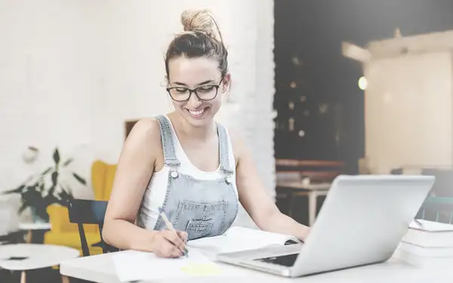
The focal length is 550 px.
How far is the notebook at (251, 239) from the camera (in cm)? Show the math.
Edge pixels: (192, 248), (289, 235)
Physical size ≈ 22.7 cm
Size in the image = √((289 − 192)² + (248 − 235)²) = 98 px
Depth = focal length × physical size / size in the image = 550 × 22.7 / 98 = 127.4 cm
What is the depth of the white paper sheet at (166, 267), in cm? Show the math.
Edge pixels: (115, 268), (212, 261)
Physical size ≈ 17.5 cm
Size in the image = √((212 − 115)² + (268 − 261)²) = 97 px
Depth = focal length × physical size / size in the image = 550 × 17.5 / 97 = 99.2 cm
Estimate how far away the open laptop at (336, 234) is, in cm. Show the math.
Edge pixels: (217, 256), (411, 221)
Physical size ≈ 34.1 cm
Size in the image = √((411 − 217)² + (256 − 221)²) = 197 px
Depth = focal length × physical size / size in the image = 550 × 34.1 / 197 = 95.2 cm
